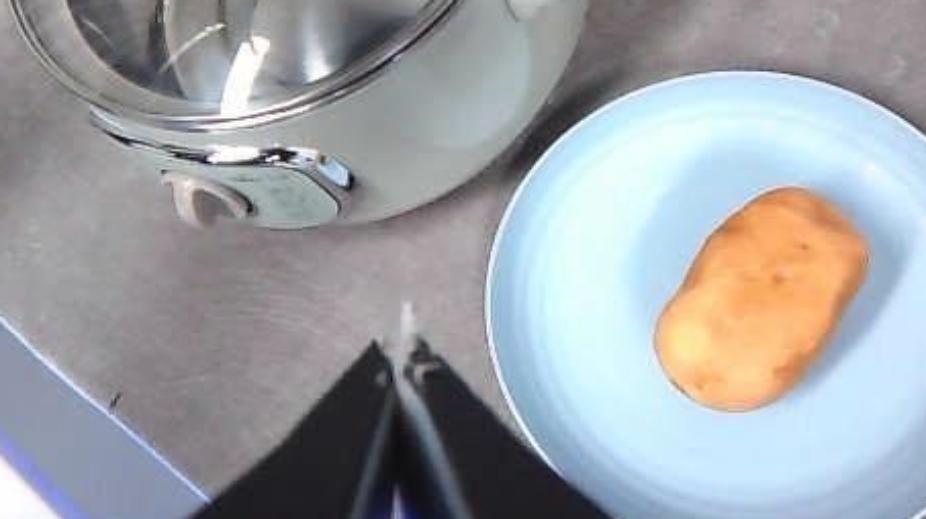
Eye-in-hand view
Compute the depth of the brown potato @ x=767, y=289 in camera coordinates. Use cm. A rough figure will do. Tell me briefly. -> Relative to the camera, the brown potato @ x=767, y=289 sits at a depth of 34 centimetres.
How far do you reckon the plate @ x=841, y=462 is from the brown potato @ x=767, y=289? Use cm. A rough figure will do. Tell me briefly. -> As the crow flies, the plate @ x=841, y=462 to the brown potato @ x=767, y=289 is 8 centimetres.
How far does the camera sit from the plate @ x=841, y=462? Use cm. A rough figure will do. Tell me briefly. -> Along the camera's viewing axis, the plate @ x=841, y=462 is 36 centimetres out.
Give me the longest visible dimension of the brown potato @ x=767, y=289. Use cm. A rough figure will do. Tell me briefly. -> The estimated length of the brown potato @ x=767, y=289 is 9 centimetres.
